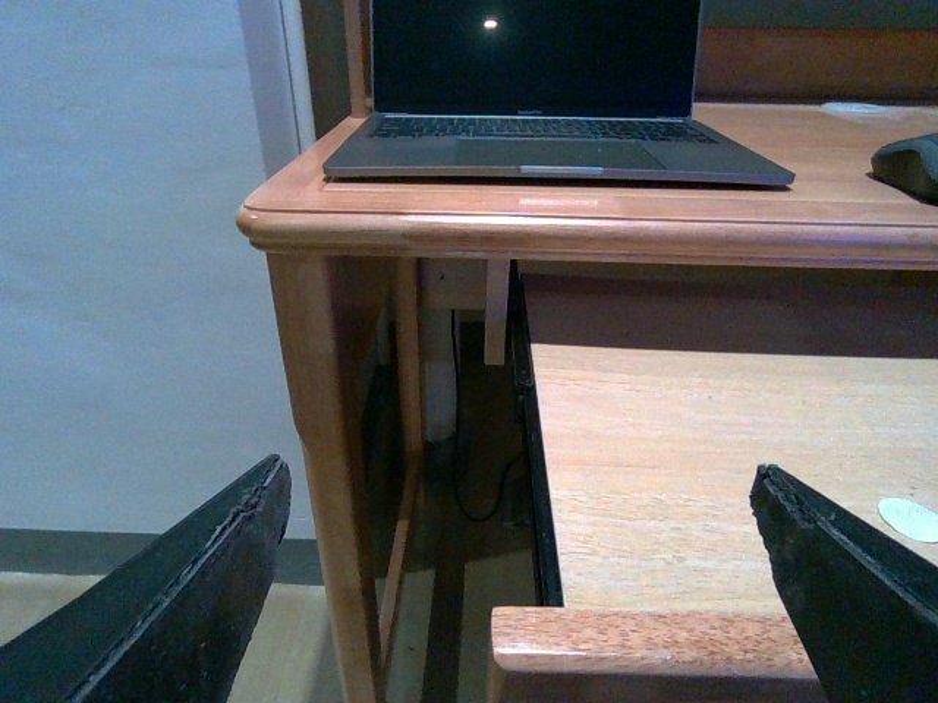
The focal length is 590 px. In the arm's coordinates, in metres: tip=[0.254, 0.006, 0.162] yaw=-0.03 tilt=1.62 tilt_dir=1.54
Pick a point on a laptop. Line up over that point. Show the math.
Laptop: at (535, 139)
Going straight down, the gripper lands: below the picture
Error right in the picture ≈ 0.043 m
Error up in the picture ≈ 0.386 m
Picture right, in the arm's axes = (cos(yaw), sin(yaw)) = (cos(-0.03), sin(-0.03)) = (1.000, -0.030)
Picture up, in the arm's axes = (-sin(yaw), cos(yaw)) = (0.030, 1.000)
Move = error right · picture right + error up · picture up = 0.043 · (1.000, -0.030) + 0.386 · (0.030, 1.000) = (0.055, 0.385) m
Target = tip + move = (0.254, 0.006) + (0.055, 0.385) = (0.309, 0.391) m
Length of the move = √(0.055² + 0.385²) = 0.389 m
Already lined up (within 0.02 m)? 0.389 ≥ 0.02, so no
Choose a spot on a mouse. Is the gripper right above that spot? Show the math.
Mouse: at (909, 161)
Going straight down, the gripper lands: below the picture
Error right in the picture ≈ 0.271 m
Error up in the picture ≈ 0.300 m
Picture right, in the arm's axes = (cos(yaw), sin(yaw)) = (cos(-0.03), sin(-0.03)) = (1.000, -0.030)
Picture up, in the arm's axes = (-sin(yaw), cos(yaw)) = (0.030, 1.000)
Move = error right · picture right + error up · picture up = 0.271 · (1.000, -0.030) + 0.300 · (0.030, 1.000) = (0.280, 0.292) m
Target = tip + move = (0.254, 0.006) + (0.280, 0.292) = (0.534, 0.298) m
Length of the move = √(0.280² + 0.292²) = 0.405 m
Lined up (within 0.02 m)? 0.405 ≥ 0.02, so no
